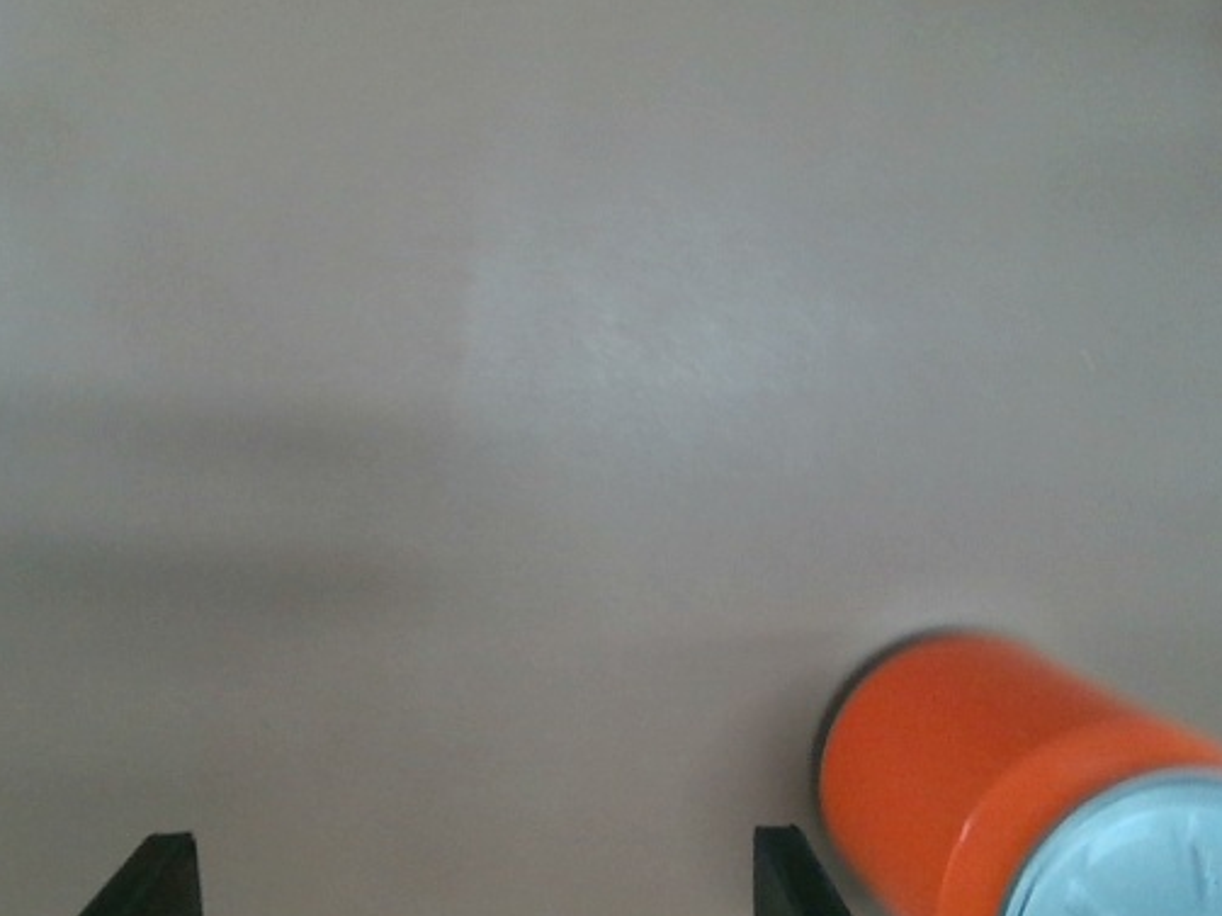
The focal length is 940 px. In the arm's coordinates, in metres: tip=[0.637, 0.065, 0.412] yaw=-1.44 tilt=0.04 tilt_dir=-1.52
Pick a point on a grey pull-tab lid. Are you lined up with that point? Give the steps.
Grey pull-tab lid: pixel (1169, 890)
Going straight down, the gripper lands at: (491, 516)
Gap right in the image ≈ 0.299 m
Gap up in the image ≈ -0.147 m
Image right, in the arm's axes = (cos(yaw), sin(yaw)) = (cos(-1.44), sin(-1.44)) = (0.130, -0.991)
Image up, in the arm's axes = (-sin(yaw), cos(yaw)) = (0.991, 0.130)
Move = gap right * image right + gap up * image up = 0.299 * (0.130, -0.991) + (-0.147) * (0.991, 0.130) = (-0.107, -0.315) m
Target = tip + move = (0.637, 0.065) + (-0.107, -0.315) = (0.530, -0.250) m
Distance to move = sqrt((-0.107)^2 + (-0.315)^2) = 0.333 m
Lined up (within 0.02 m)? 0.333 >= 0.02, so no
